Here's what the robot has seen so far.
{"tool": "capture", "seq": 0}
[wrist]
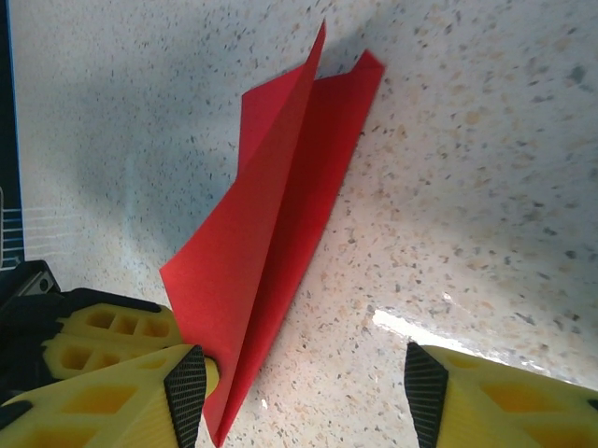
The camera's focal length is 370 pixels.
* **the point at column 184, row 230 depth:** 9.4 inches.
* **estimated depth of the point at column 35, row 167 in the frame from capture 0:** 20.3 inches.
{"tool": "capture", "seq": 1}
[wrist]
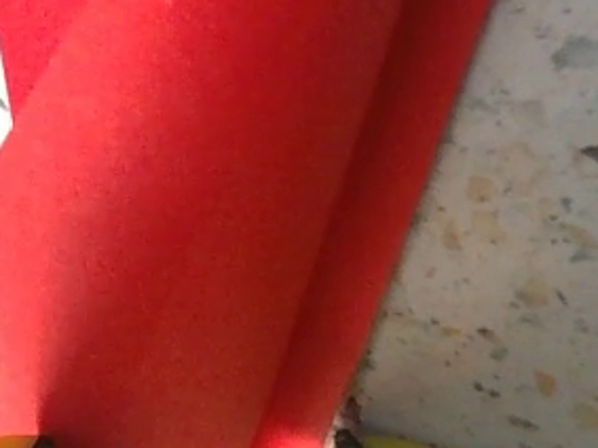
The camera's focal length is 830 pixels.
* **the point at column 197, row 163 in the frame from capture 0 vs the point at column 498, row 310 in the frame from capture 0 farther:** The point at column 197, row 163 in the frame from capture 0.
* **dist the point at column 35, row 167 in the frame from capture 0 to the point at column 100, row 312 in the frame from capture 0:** 18.9 inches.
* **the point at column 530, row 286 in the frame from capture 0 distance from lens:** 4.2 inches.
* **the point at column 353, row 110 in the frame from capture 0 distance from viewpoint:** 5.6 inches.
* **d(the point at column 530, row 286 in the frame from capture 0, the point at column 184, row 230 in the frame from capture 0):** 7.7 inches.
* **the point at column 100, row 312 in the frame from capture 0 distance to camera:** 6.1 inches.
